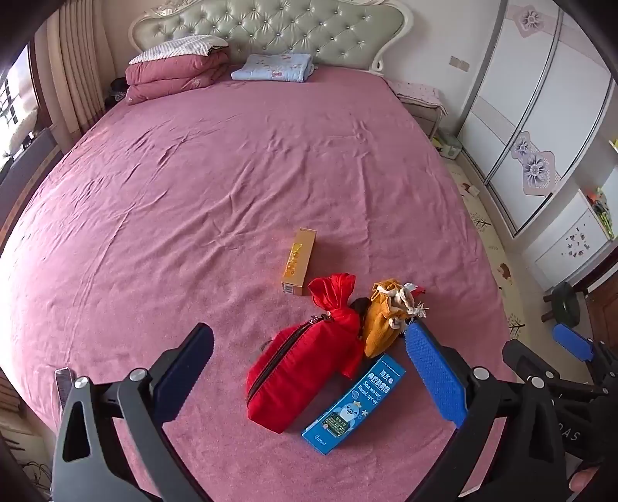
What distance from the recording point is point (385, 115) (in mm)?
888

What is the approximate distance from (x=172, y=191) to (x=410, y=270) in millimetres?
612

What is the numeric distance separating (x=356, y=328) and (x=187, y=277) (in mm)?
321

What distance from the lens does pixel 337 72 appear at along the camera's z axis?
1.244m

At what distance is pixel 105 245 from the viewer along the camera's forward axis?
0.428 meters

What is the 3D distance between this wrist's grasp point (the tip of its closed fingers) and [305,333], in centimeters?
19.2

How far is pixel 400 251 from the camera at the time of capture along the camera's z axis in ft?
1.600

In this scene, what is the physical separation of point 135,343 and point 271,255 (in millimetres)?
322

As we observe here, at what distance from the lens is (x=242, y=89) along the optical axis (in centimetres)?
97.7

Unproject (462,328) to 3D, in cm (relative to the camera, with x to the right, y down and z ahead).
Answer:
(31.2, 14.4, 40.1)

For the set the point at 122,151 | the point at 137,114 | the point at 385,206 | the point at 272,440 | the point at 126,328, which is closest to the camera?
the point at 272,440

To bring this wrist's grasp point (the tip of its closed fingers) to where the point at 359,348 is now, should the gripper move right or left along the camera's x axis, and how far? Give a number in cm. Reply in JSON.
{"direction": "right", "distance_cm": 7.2}

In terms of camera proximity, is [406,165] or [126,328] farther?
[406,165]

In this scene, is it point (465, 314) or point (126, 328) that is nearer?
point (126, 328)

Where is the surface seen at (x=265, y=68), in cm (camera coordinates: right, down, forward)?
(-26.7, -115.0, 108.4)

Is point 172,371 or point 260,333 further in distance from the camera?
point 260,333

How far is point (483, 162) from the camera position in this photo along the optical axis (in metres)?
1.436

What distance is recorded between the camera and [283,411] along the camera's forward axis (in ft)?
0.925

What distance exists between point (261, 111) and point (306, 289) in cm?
78.1

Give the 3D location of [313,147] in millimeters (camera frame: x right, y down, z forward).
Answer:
(12, -336, 669)

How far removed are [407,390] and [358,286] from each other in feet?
0.697

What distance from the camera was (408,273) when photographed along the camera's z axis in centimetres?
46.0

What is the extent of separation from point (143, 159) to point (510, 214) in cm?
208.8

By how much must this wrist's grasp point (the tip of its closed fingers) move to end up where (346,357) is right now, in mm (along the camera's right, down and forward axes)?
(53, 108, 186)

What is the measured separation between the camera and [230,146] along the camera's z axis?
2.150 feet

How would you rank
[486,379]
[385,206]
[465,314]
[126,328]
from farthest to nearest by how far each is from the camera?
[385,206], [465,314], [126,328], [486,379]

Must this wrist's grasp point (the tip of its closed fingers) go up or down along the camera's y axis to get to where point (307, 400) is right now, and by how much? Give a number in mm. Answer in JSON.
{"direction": "down", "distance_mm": 164}
